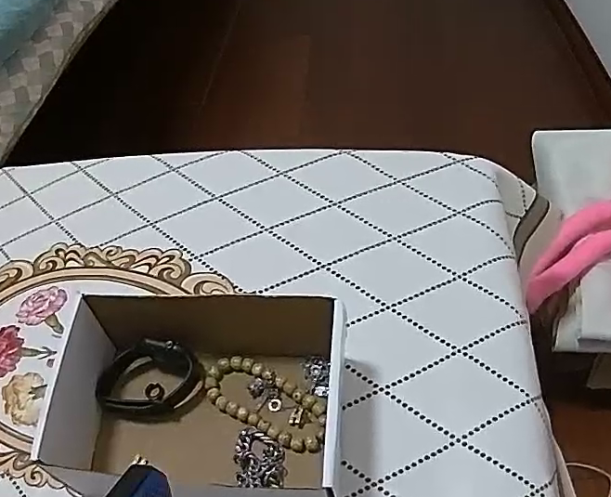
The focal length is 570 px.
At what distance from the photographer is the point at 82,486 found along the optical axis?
32.6 cm

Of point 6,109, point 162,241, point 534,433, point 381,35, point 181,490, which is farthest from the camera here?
point 381,35

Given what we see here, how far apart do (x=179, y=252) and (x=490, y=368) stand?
270 mm

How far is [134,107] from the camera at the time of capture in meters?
1.383

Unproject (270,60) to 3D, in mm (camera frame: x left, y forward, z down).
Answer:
(104, 1468, -497)

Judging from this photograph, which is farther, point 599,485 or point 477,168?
point 599,485

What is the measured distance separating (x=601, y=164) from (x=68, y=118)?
48.98 inches

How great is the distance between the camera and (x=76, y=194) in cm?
54.2

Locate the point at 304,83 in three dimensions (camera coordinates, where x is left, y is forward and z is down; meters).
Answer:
(0.013, 1.390, -0.411)

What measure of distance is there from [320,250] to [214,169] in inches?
5.79

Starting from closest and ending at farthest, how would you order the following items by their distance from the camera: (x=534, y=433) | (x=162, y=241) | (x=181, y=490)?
1. (x=181, y=490)
2. (x=534, y=433)
3. (x=162, y=241)

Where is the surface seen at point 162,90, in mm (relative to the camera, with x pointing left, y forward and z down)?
(380, 1420, -409)

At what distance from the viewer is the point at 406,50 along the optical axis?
4.823 feet

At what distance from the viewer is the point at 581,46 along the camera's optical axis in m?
1.372

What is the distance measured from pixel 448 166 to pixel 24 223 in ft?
1.368

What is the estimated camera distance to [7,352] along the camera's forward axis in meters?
0.432

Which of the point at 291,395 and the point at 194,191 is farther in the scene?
the point at 194,191

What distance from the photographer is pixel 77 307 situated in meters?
0.365

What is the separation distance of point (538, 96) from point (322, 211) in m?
1.059

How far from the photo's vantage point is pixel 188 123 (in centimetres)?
131.8

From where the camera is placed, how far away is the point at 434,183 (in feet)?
1.667

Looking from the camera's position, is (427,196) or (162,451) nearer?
(162,451)

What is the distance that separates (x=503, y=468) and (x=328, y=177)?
29.8 centimetres
